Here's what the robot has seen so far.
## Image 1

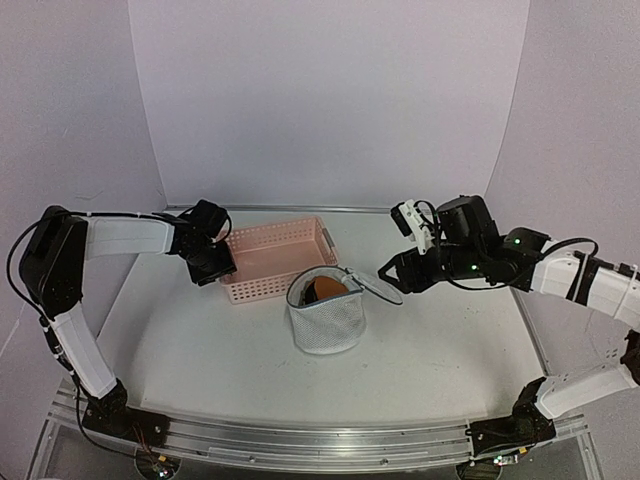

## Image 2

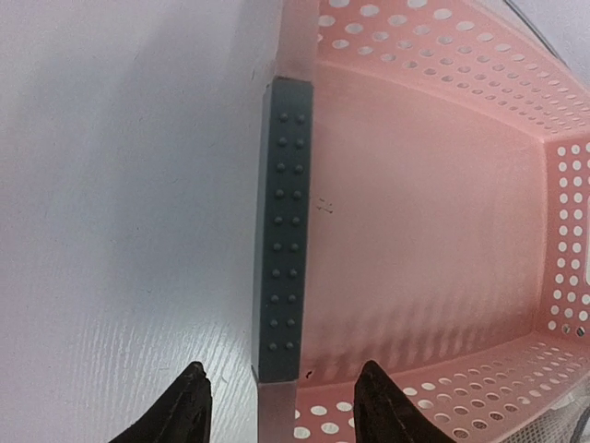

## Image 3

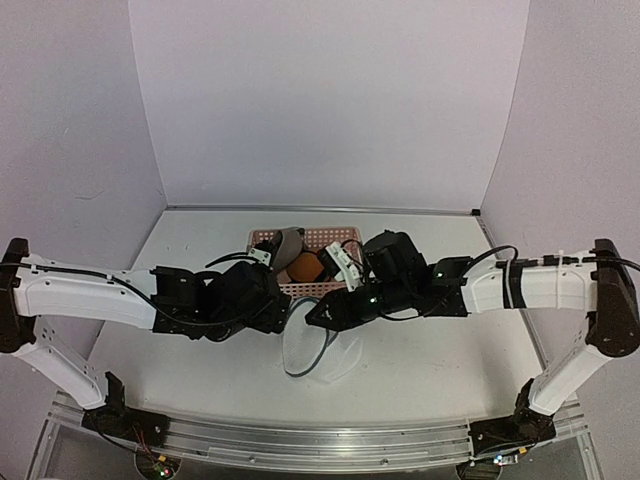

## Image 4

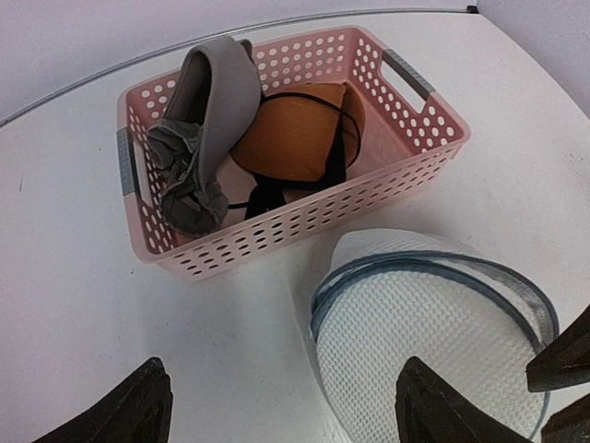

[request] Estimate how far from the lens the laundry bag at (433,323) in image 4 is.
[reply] About 170mm from the camera.
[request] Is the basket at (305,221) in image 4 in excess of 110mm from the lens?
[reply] Yes.
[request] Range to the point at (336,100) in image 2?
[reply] About 172mm from the camera.
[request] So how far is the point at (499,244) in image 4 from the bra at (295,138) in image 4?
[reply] The distance is about 236mm.
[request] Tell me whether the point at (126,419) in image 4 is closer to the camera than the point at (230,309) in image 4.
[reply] Yes.
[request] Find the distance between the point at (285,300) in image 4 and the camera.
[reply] Looks like 264mm.
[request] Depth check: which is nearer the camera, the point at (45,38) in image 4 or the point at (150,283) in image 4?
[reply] It's the point at (150,283) in image 4.
